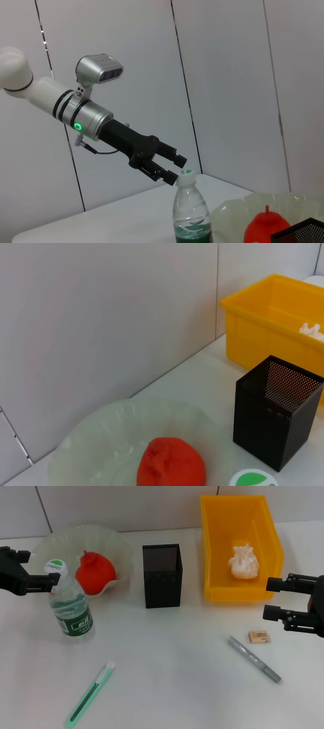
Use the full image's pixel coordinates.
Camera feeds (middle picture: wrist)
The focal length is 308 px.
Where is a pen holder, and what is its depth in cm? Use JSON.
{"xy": [276, 412], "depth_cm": 33.6}
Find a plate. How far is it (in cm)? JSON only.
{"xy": [101, 445], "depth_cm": 41.5}
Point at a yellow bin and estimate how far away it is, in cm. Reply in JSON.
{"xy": [268, 329], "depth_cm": 45.2}
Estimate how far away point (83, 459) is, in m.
0.396
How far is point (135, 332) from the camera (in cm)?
46.7
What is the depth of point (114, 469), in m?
0.411
